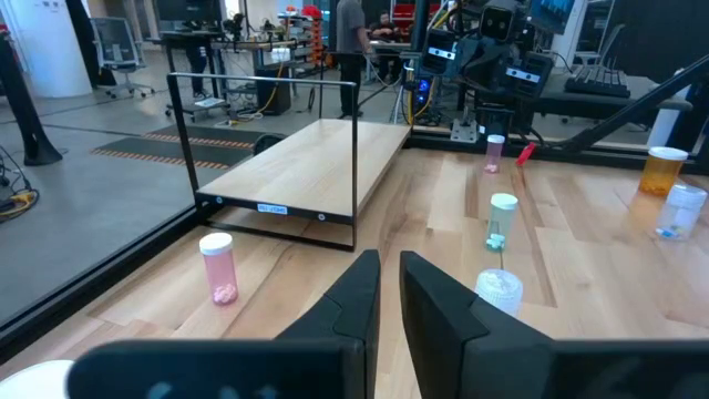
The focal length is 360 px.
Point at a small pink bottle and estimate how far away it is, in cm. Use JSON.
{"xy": [215, 243], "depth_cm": 31.4}
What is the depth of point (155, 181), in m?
2.116
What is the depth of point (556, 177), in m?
0.574
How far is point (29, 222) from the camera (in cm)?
175.2
